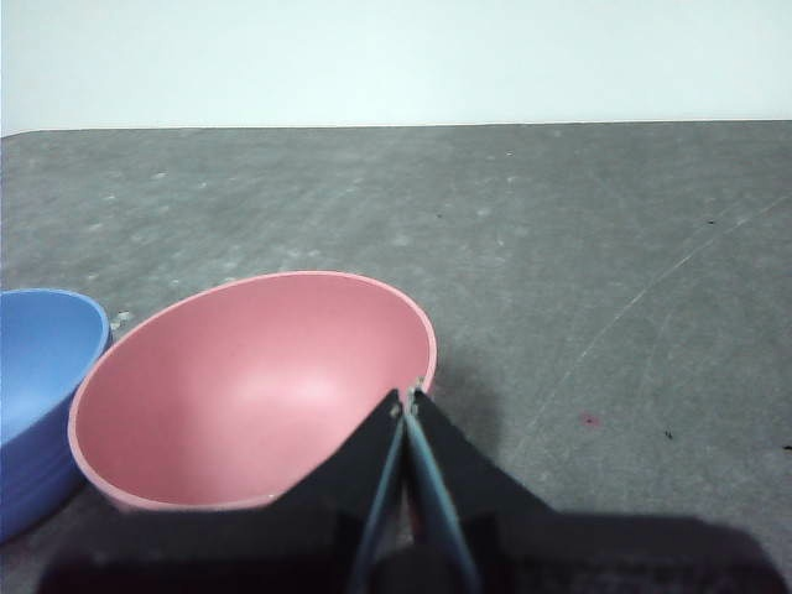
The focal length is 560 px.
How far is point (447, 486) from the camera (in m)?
0.086
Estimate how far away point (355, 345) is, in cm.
28.1
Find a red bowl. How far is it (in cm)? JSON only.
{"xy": [248, 390], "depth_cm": 28.5}
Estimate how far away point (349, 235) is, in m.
0.498
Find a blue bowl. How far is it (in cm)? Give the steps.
Location: (37, 371)
Endpoints: (55, 290), (55, 509)
Apparent span = 509 - 290 = 219 px
Physical span ≈ 11.3 cm
Distance from the camera = focal length × physical span / apparent span = 560 × 11.3 / 219 = 28.9 cm
